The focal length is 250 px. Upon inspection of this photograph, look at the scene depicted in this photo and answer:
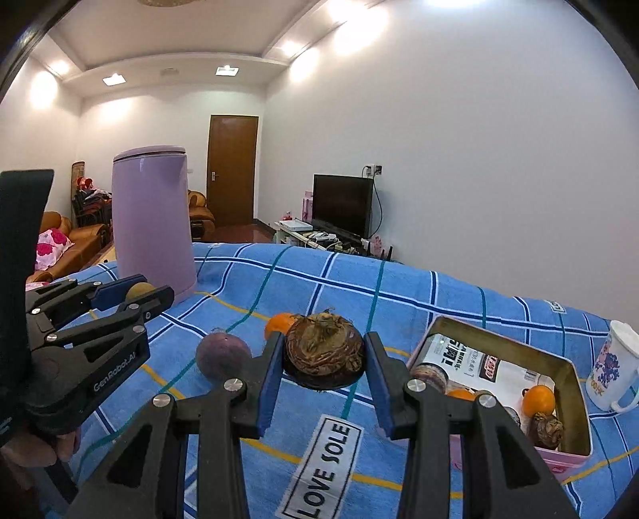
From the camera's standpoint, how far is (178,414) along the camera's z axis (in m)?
0.062

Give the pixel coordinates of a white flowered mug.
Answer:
(615, 371)

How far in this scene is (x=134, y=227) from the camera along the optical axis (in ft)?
0.833

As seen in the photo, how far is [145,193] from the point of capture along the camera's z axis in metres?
0.246

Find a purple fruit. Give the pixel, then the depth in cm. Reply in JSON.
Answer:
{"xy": [223, 356], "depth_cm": 18.4}

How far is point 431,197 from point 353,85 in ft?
4.426

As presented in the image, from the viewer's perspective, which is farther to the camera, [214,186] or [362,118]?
[214,186]

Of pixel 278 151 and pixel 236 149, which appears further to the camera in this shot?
pixel 236 149

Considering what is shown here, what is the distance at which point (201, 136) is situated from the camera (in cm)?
336.6

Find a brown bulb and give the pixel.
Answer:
(546,429)

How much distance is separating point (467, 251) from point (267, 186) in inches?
131.70

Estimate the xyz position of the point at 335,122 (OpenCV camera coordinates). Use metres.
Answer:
(0.129, -1.477, 2.035)

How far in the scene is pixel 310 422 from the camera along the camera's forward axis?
0.564 ft

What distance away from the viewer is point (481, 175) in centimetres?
103.5

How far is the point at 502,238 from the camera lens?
1004mm

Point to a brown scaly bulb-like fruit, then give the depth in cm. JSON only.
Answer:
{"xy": [324, 351], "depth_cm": 10.3}

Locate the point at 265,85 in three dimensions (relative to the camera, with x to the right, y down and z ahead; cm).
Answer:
(-106.4, -354.9, 348.1)

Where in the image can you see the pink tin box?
[575,403]

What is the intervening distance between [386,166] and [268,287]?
1.608m

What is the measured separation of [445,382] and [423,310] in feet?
0.437

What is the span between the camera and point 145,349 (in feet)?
0.329

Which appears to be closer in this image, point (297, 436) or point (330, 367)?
point (330, 367)
